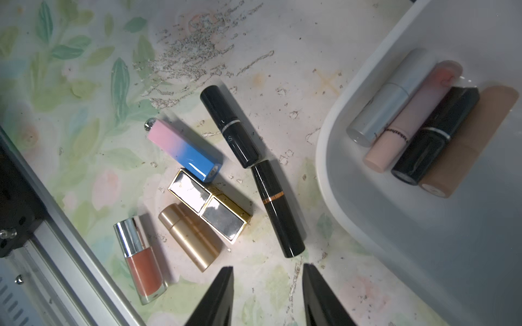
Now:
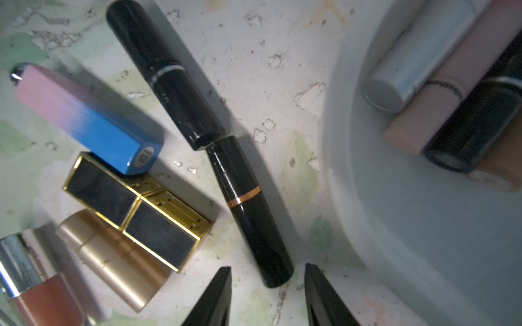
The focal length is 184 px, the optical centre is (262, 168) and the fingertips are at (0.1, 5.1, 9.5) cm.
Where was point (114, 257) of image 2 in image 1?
[190, 234]
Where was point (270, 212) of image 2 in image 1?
[289, 209]
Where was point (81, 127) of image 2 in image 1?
[180, 154]
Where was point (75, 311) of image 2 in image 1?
[157, 273]
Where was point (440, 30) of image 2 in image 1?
[388, 102]
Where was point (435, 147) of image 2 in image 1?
[395, 169]
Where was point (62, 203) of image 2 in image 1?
[156, 201]
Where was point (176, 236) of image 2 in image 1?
[232, 220]
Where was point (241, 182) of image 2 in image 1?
[271, 188]
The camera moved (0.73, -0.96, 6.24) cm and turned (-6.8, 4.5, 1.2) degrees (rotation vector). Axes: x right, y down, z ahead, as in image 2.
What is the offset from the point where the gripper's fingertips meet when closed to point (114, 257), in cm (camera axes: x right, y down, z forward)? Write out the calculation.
Match in image 1: (190, 234)
Lens distortion: small
Corrected for the turn = (190, 234) rotated by (6.8, -4.5, -1.2) degrees = (177, 214)
Shift in x = 177 - 114 = 63 px
Pixels from centre = 177 - 262 = -85 px
Depth = (focal length * move right - pixels from centre * move ahead) / shift = (184 * 0.73 - (-85) * 6.24) / 63 = (134.32 - (-530.4)) / 63 = 664.72 / 63 = 10.6 cm
Right of the camera ~ -8.6 cm
Down from the camera ~ 4.8 cm
Offset = (right, down, depth) - fingertips = (-8.6, 4.8, 10.6) - (0.1, 5.1, 9.5) = (-8.7, -0.3, 1.1) cm
Would closing now pinch that exact spot? no
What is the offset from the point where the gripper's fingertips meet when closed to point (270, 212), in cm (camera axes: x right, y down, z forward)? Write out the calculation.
Match in image 1: (289, 209)
Lens distortion: small
Corrected for the turn = (289, 209) rotated by (6.8, -4.5, -1.2) degrees = (275, 186)
Shift in y = 186 - 212 = -26 px
Pixels from centre = 186 - 168 = 18 px
Depth = (focal length * move down - pixels from centre * move ahead) / shift = (184 * (-0.96) - 18 * 6.24) / (-26) = (-176.64 - 112.32) / (-26) = -288.96 / (-26) = 11.1 cm
Right of the camera ~ 0.4 cm
Down from the camera ~ 2.5 cm
Offset = (right, down, depth) - fingertips = (0.4, 2.5, 11.1) - (0.1, 5.1, 9.5) = (0.3, -2.6, 1.6) cm
Would closing now pinch that exact spot? no
